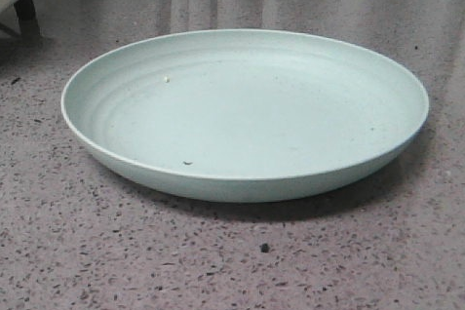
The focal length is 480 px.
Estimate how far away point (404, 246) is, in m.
0.20
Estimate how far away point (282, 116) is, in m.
0.29
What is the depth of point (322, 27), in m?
0.45
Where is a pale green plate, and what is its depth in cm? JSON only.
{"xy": [244, 115], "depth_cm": 29.4}
